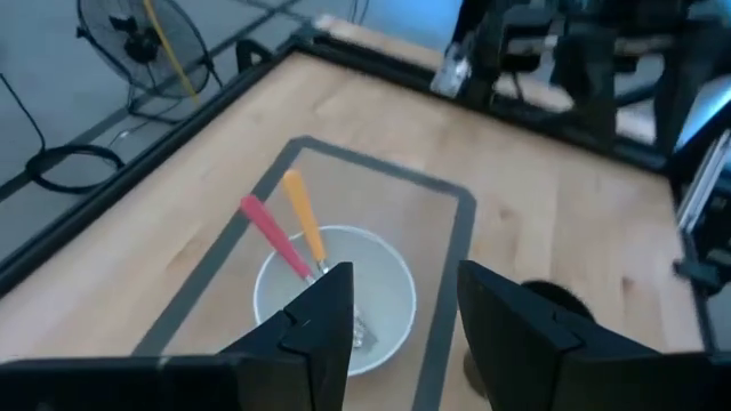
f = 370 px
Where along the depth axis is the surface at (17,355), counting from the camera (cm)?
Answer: The surface at (17,355) sits about 34.0 centimeters away.
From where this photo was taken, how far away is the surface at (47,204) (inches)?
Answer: The camera is 56.1 inches from the surface at (47,204).
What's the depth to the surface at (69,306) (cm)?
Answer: It's roughly 37.2 centimeters from the lens.
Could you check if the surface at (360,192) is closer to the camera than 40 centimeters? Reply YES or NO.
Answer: NO.
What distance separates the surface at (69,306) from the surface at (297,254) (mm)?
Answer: About 241 millimeters apart.
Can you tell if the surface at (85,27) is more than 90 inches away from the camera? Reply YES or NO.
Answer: NO.
